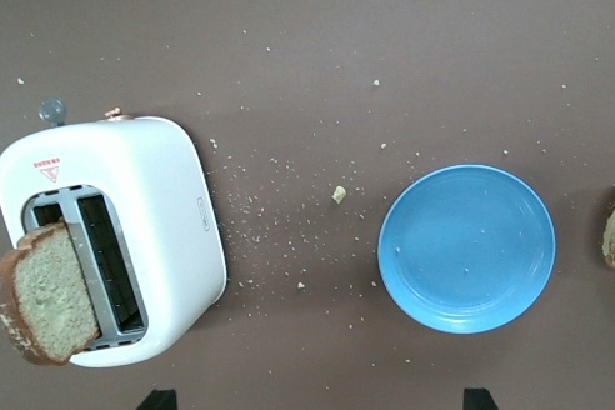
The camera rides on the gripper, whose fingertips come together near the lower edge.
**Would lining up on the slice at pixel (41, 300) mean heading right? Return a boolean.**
False

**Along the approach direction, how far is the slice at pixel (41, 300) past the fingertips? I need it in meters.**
Approx. 0.215 meters.

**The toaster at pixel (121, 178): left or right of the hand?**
Left.

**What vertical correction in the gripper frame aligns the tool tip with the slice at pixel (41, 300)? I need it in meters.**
Down by 0.024 meters.

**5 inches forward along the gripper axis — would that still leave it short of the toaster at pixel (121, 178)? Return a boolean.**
True

